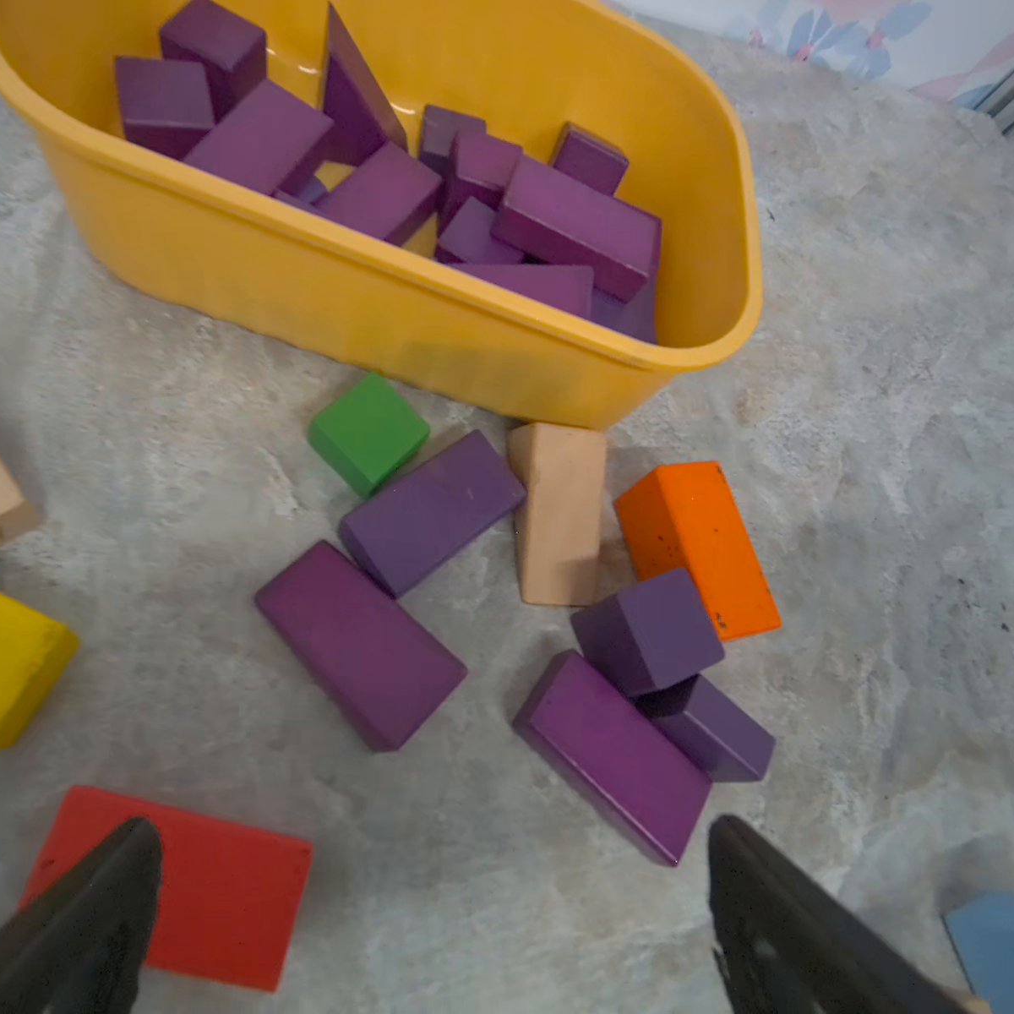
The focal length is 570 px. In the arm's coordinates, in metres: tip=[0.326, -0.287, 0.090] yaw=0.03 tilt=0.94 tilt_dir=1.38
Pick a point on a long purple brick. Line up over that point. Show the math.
Long purple brick: pixel (372, 656)
Where the gripper would land: (363, 821)
Error right in the image ≈ -0.002 m
Error up in the image ≈ 0.040 m
Image right, in the arm's axes = (cos(yaw), sin(yaw)) = (cos(0.03), sin(0.03)) = (1.000, 0.030)
Image up, in the arm's axes = (-sin(yaw), cos(yaw)) = (-0.030, 1.000)
Move = error right × image right + error up × image up = -0.002 × (1.000, 0.030) + 0.040 × (-0.030, 1.000) = (-0.003, 0.040) m
New position = tip + move = (0.326, -0.287) + (-0.003, 0.040) = (0.323, -0.247) m
Distance to move = √((-0.003)² + 0.040²) = 0.040 m
Already lined up (within 0.02 m)? 0.040 ≥ 0.02, so no
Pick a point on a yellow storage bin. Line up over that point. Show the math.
Yellow storage bin: pixel (535, 65)
Where the gripper would land: (363, 821)
Error right in the image ≈ 0.053 m
Error up in the image ≈ 0.273 m
Image right, in the arm's axes = (cos(yaw), sin(yaw)) = (cos(0.03), sin(0.03)) = (1.000, 0.030)
Image up, in the arm's axes = (-sin(yaw), cos(yaw)) = (-0.030, 1.000)
Move = error right × image right + error up × image up = 0.053 × (1.000, 0.030) + 0.273 × (-0.030, 1.000) = (0.045, 0.275) m
New position = tip + move = (0.326, -0.287) + (0.045, 0.275) = (0.371, -0.012) m
Distance to move = √(0.045² + 0.275²) = 0.279 m
Already lined up (within 0.02 m)? 0.279 ≥ 0.02, so no
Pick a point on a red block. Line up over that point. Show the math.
Red block: pixel (231, 868)
Where the gripper would land: (363, 821)
Error right in the image ≈ -0.033 m
Error up in the image ≈ -0.008 m
Image right, in the arm's axes = (cos(yaw), sin(yaw)) = (cos(0.03), sin(0.03)) = (1.000, 0.030)
Image up, in the arm's axes = (-sin(yaw), cos(yaw)) = (-0.030, 1.000)
Move = error right × image right + error up × image up = -0.033 × (1.000, 0.030) + (-0.008) × (-0.030, 1.000) = (-0.033, -0.009) m
New position = tip + move = (0.326, -0.287) + (-0.033, -0.009) = (0.293, -0.296) m
Distance to move = √((-0.033)² + (-0.009)²) = 0.034 m
Already lined up (within 0.02 m)? 0.034 ≥ 0.02, so no
